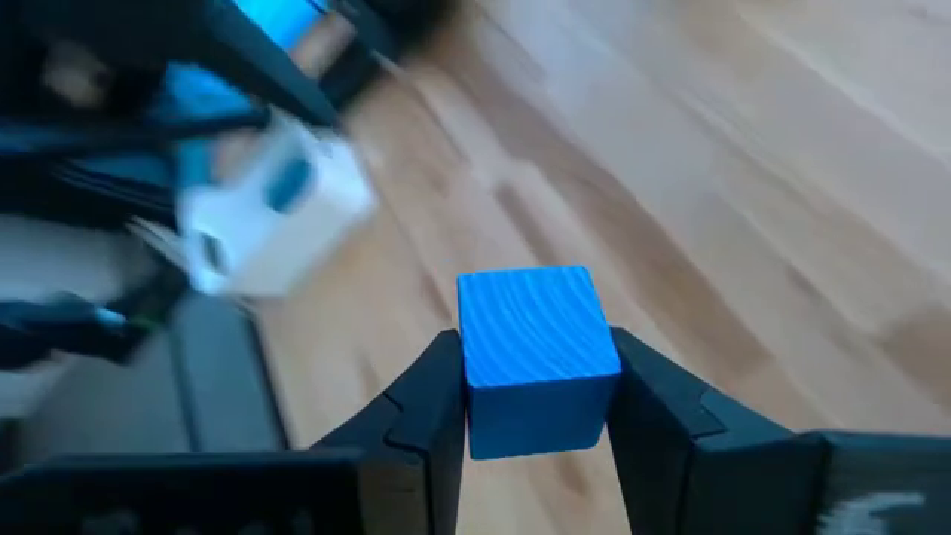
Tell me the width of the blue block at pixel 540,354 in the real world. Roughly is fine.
1 inch
